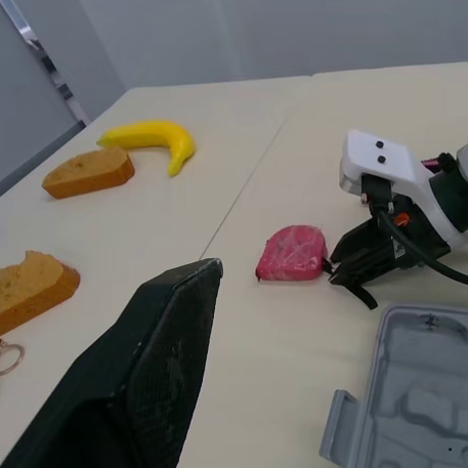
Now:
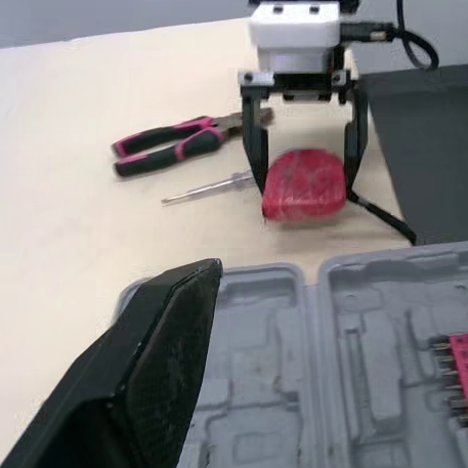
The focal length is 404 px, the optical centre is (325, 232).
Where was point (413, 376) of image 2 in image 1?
out of view
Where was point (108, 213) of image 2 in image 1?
hidden
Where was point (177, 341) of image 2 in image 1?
on the gripper
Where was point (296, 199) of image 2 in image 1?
moved
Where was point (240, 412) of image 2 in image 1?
out of view
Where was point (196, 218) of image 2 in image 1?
hidden
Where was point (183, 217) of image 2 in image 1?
hidden
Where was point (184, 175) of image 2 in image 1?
hidden
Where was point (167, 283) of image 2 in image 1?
on the gripper
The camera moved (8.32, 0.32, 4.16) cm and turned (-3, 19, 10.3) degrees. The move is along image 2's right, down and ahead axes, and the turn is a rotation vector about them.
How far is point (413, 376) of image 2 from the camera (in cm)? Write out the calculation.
Match in image 1: out of view, so can't triangulate
Depth ≈ 21.9 cm
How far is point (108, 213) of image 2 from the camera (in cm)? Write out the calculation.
Match in image 1: hidden, so can't triangulate
Depth ≈ 33.4 cm
